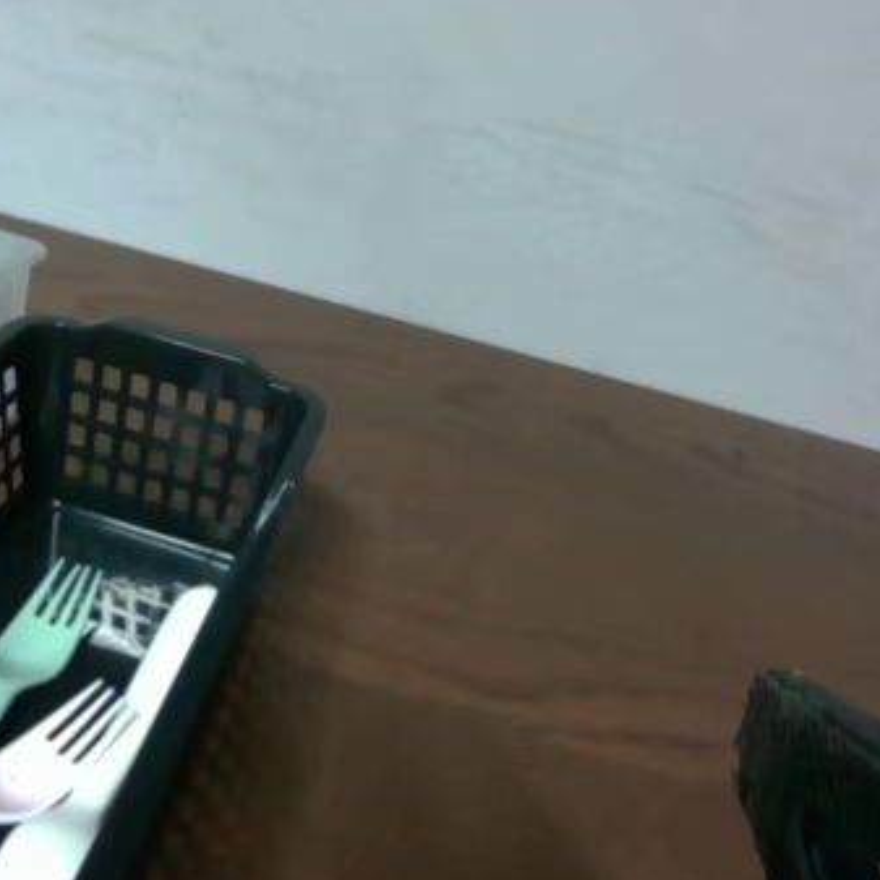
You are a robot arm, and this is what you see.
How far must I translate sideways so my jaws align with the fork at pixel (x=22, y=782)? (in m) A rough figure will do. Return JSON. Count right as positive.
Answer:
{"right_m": -0.09}
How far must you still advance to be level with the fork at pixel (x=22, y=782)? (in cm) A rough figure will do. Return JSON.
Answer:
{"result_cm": 11}
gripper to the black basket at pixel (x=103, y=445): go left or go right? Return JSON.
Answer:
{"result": "left"}
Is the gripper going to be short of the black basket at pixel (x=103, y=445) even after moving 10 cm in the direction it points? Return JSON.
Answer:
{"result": true}
